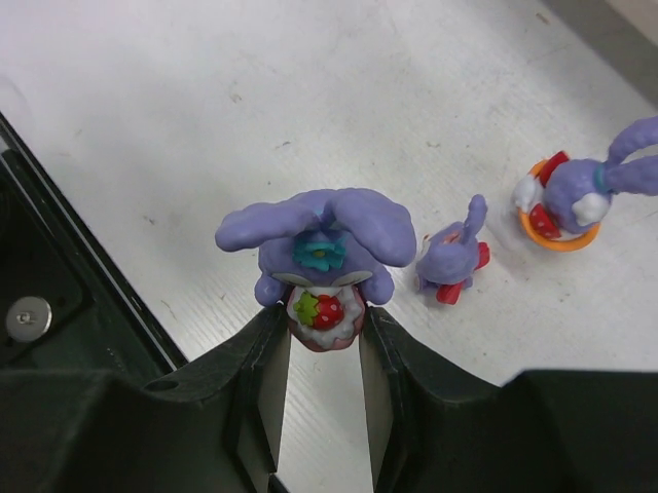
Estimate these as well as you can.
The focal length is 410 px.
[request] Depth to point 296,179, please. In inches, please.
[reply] 10.8
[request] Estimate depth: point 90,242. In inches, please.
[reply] 10.8
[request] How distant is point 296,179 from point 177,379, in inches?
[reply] 8.3
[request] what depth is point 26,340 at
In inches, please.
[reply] 10.1
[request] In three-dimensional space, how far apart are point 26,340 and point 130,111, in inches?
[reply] 6.7
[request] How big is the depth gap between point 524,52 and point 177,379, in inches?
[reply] 8.3
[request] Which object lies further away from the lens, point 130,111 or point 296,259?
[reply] point 130,111
